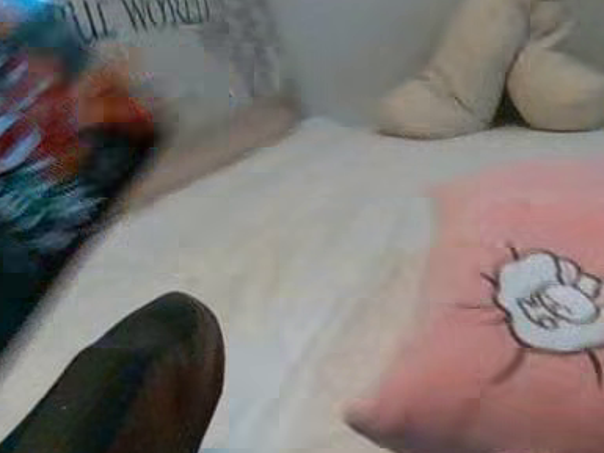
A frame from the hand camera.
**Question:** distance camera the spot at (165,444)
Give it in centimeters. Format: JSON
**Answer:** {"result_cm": 8}

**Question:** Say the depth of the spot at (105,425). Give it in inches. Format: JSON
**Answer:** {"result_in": 3}

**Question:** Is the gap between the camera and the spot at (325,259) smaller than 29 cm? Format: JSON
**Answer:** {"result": false}

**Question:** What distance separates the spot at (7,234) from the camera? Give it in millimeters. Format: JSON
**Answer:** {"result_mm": 271}

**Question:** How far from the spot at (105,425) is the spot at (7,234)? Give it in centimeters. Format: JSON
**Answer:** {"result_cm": 23}

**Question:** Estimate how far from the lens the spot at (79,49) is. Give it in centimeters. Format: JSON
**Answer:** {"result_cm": 28}

